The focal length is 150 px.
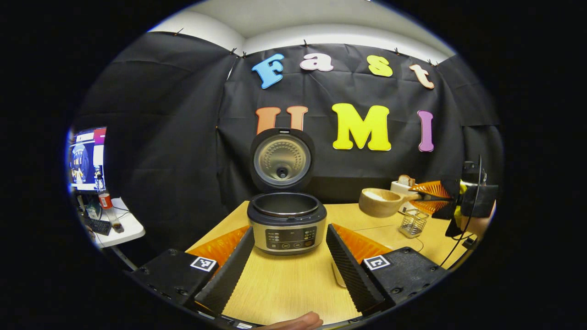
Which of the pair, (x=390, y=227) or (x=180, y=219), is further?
(x=180, y=219)

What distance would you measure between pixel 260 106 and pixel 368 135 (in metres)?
0.665

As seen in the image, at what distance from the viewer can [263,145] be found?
447 mm

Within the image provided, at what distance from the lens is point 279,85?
795 millimetres

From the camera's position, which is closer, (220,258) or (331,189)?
(220,258)

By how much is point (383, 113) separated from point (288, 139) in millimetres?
595

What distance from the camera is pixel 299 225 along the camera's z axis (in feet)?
0.969

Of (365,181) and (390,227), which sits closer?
(390,227)

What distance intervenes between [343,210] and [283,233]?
482 mm

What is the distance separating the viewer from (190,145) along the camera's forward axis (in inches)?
26.86

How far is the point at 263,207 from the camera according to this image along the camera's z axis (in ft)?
1.181

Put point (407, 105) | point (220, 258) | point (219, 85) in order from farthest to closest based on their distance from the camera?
point (219, 85), point (407, 105), point (220, 258)

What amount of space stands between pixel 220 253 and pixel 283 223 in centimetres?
22.1

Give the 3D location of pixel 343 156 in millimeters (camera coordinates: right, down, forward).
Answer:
(266, -60, 731)

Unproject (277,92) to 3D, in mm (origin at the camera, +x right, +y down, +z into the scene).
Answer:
(-98, -524, 800)

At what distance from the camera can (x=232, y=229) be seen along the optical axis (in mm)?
449

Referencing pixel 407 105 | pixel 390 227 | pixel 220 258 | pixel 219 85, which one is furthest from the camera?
pixel 219 85

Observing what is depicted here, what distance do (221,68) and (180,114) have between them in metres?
0.535

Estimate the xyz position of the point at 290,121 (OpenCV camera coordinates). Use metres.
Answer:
(-0.011, -0.287, 0.784)

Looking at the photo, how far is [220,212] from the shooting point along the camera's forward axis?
84.4cm

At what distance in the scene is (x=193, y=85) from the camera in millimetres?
621

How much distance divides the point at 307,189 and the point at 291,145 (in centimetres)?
40.5

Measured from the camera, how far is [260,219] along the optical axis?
308 mm
